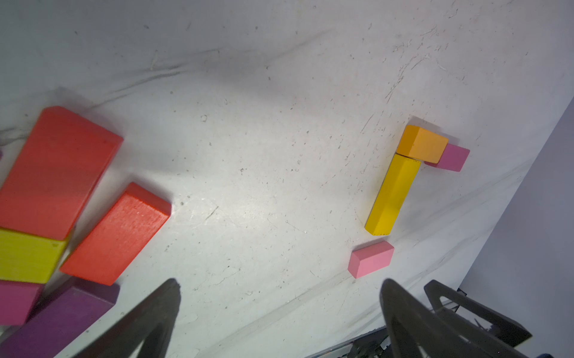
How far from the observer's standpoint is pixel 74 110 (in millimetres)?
104

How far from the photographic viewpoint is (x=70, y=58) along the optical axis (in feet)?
0.320

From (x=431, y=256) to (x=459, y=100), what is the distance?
10.36 inches

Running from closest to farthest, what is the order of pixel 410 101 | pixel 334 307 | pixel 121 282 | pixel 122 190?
pixel 122 190 < pixel 121 282 < pixel 410 101 < pixel 334 307

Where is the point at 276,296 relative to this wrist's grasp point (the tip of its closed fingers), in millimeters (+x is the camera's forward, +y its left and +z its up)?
(129, 6, -75)

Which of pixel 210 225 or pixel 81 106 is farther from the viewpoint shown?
pixel 210 225

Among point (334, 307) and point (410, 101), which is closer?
point (410, 101)

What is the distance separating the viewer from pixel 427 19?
0.579 feet

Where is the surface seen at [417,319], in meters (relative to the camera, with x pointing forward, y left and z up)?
(0.072, -0.048, -0.048)

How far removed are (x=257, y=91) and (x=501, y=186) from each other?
509 millimetres

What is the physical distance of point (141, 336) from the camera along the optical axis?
0.228 feet

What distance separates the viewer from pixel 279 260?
206 millimetres

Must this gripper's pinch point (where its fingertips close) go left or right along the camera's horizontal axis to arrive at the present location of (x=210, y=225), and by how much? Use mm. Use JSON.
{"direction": "left", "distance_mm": 57}

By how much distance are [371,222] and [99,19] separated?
26.8cm

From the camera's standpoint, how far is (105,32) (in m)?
0.100

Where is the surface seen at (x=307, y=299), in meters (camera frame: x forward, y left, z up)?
(0.251, -0.031, -0.143)

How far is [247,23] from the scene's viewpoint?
0.403ft

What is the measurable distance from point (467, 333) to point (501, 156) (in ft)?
1.112

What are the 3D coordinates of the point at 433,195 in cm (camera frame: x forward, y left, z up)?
(29.0, -21.7, -2.5)

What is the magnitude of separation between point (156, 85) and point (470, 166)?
405 mm

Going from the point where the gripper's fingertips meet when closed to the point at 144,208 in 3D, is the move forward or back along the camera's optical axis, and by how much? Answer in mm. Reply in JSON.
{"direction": "forward", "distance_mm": 27}

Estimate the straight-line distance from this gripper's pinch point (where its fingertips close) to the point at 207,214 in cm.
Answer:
8.7

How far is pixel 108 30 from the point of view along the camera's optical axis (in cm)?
10.0

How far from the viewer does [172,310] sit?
0.088m

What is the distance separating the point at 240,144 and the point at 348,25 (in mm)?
115

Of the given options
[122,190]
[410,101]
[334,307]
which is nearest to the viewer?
[122,190]

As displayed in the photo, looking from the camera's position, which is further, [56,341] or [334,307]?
[334,307]
